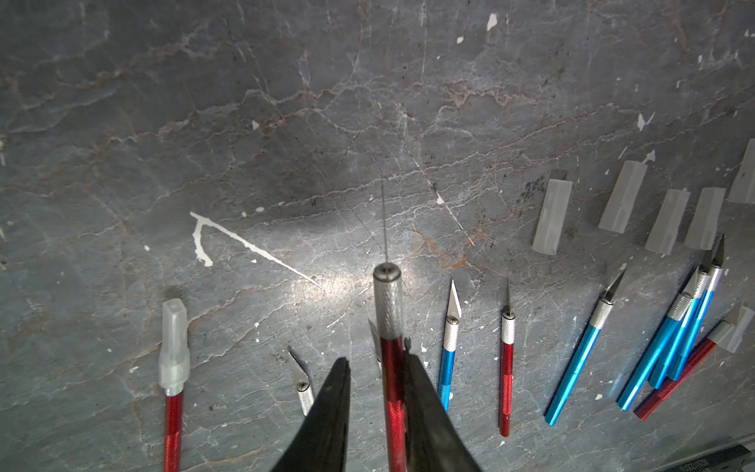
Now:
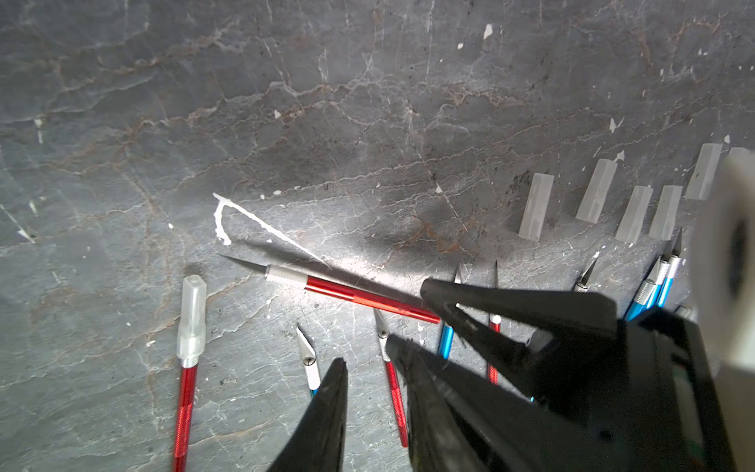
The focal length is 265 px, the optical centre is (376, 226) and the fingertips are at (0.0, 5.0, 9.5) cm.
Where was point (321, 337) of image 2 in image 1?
[315, 360]
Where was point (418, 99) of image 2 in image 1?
[414, 102]
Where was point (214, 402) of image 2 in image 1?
[204, 428]
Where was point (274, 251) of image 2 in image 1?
[260, 272]
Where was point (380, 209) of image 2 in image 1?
[375, 224]
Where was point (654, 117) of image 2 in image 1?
[691, 111]
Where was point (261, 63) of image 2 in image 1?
[235, 69]
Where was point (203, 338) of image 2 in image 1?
[187, 364]
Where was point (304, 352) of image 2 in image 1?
[298, 376]
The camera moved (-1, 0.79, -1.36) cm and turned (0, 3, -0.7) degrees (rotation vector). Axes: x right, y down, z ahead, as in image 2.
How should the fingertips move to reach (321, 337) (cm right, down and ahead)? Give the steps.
In image 1: (315, 360)
Lens distortion: small
Corrected for the turn = (315, 360) rotated by (0, -3, 0.7) degrees = (299, 361)
Disparity in y = 361 - 337 = 24 px
Pixels from centre = 361 - 226 = 135 px
Depth = (focal length * move down - pixels from centre * move ahead) / disparity = (265 * 0.79 - 135 * (-1.36)) / 24 = (209.35 - (-183.6)) / 24 = 392.95 / 24 = 16.4 cm
Right of the camera: about -3.4 cm
Down from the camera: about 6.5 cm
Offset = (right, down, depth) - fingertips = (-3.4, 6.5, 16.4) - (0.0, 5.0, 9.5) = (-3.4, 1.5, 6.9) cm
Between the fingers? no
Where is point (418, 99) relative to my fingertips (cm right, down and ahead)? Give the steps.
In image 1: (414, 102)
Lens distortion: small
Corrected for the turn = (414, 102) rotated by (0, -3, 0.7) degrees = (401, 103)
Disparity in x = 401 - 418 = -17 px
Pixels from centre = 401 - 376 = 25 px
Depth = (focal length * move right - pixels from centre * move ahead) / disparity = (265 * (-1) - 25 * (-1.36)) / (-17) = (-265 - (-34)) / (-17) = -231 / (-17) = 13.6 cm
Right of the camera: about 2.2 cm
Down from the camera: about -6.1 cm
Offset = (right, down, depth) - fingertips = (2.2, -6.1, 13.6) - (0.0, 5.0, 9.5) = (2.2, -11.1, 4.1) cm
Between the fingers? no
